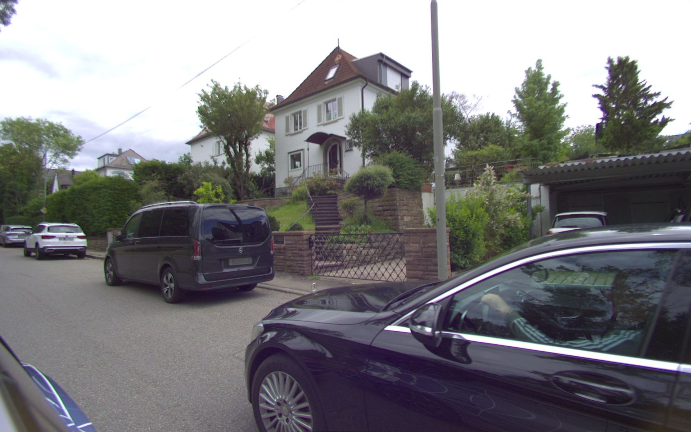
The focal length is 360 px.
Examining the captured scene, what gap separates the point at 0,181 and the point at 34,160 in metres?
7.86

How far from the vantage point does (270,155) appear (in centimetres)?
2840

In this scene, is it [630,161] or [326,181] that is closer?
[630,161]

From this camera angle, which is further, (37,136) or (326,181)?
(37,136)

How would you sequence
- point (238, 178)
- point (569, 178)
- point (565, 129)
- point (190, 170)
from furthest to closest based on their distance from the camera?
1. point (238, 178)
2. point (190, 170)
3. point (565, 129)
4. point (569, 178)

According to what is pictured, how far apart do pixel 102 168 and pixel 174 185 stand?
38.9 m

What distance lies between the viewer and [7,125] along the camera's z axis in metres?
47.6

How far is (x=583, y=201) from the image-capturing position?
14.3 metres

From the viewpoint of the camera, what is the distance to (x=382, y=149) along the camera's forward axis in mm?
15075

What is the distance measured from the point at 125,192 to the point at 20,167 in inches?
1690

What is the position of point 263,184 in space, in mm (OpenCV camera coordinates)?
(-6055, -2306, 28273)

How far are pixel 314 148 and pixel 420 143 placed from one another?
1018 cm

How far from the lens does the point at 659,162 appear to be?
9922 mm

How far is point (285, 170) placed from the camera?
2581 centimetres

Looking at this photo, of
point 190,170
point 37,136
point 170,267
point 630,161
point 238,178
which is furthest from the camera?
point 37,136

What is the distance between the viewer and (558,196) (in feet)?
48.5

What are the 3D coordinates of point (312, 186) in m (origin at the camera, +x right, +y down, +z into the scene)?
(-1.58, -1.61, 20.86)

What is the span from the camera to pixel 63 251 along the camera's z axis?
52.5 ft

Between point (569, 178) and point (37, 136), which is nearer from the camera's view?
point (569, 178)

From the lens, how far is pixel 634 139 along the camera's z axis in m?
25.6

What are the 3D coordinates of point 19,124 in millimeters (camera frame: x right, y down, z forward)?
(-39950, -10909, 44713)

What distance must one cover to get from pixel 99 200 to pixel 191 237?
1861 cm

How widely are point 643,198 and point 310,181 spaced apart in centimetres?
1488
